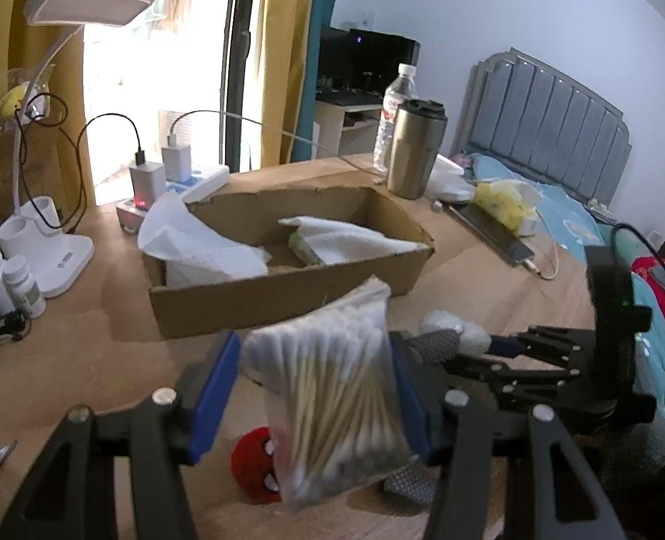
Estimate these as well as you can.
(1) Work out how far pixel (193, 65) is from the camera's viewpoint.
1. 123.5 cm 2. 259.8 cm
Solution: 1
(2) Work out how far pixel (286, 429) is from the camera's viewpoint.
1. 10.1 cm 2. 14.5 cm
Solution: 1
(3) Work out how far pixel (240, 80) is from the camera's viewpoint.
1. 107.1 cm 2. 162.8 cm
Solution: 1
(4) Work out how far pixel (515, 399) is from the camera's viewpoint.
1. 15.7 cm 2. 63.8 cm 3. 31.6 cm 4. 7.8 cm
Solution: 1
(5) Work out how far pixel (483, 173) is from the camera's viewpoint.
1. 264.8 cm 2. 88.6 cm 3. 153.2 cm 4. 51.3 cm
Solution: 3
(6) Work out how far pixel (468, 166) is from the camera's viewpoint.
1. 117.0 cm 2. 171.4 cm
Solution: 2
